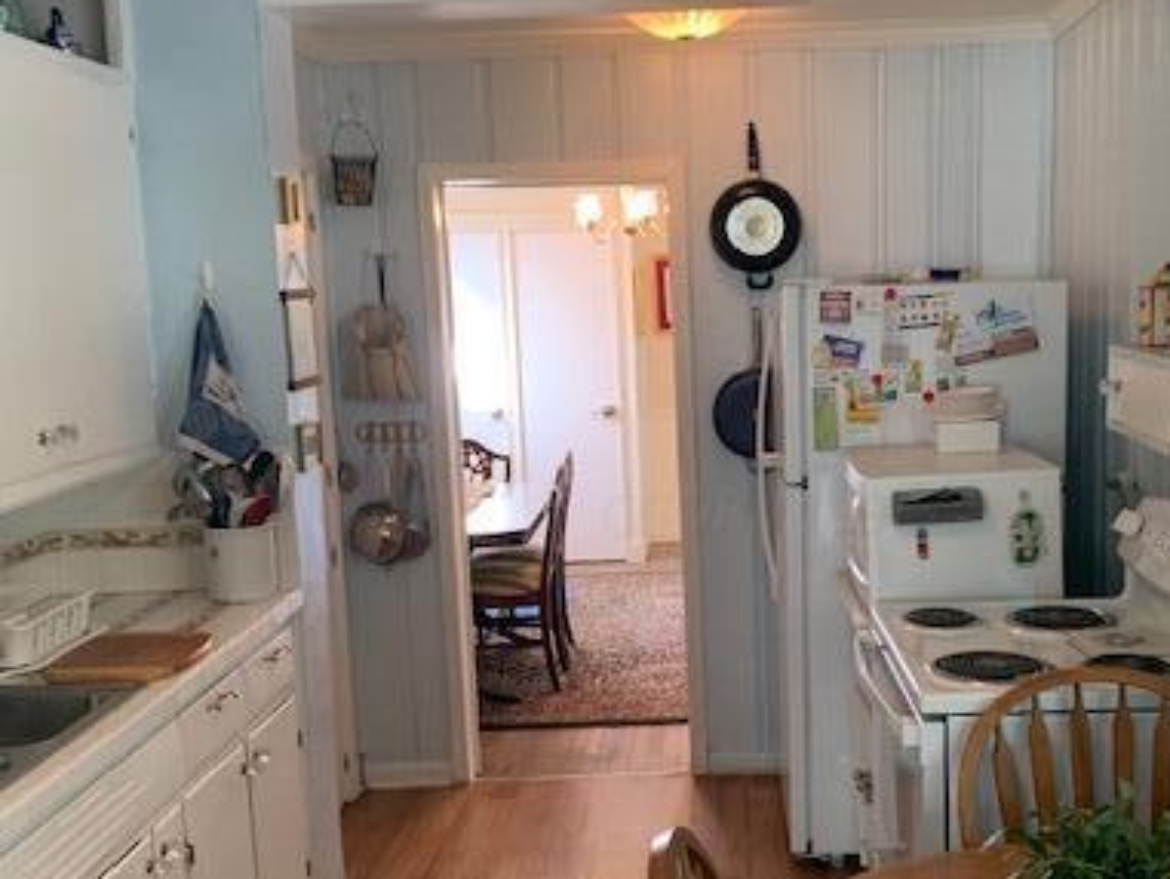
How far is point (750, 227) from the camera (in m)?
4.590
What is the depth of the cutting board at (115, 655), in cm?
289.6
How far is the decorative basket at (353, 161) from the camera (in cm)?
456.2
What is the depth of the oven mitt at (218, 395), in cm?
337.1
